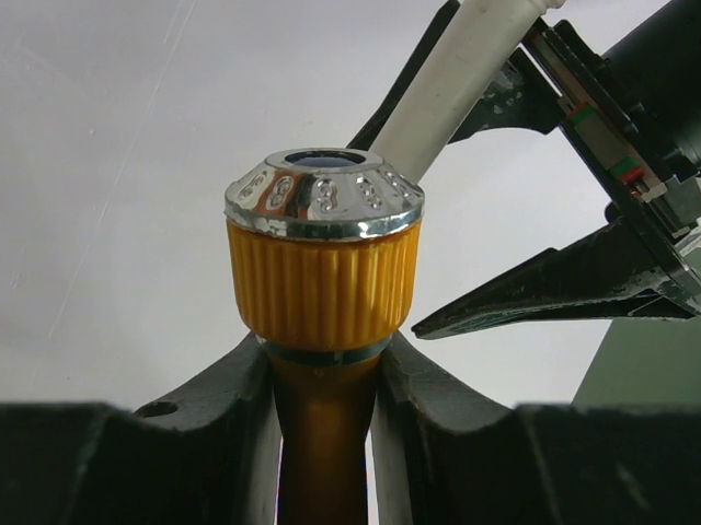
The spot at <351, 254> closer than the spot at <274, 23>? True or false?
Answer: True.
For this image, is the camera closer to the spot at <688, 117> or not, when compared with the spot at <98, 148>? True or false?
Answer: True.
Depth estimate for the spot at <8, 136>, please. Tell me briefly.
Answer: Estimated at 44.1 cm.
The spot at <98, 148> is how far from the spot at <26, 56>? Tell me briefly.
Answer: Roughly 10.1 cm in a straight line.
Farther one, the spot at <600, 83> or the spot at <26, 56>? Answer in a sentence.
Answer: The spot at <26, 56> lies farther out.
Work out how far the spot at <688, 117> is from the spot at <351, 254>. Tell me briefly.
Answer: roughly 14.6 cm
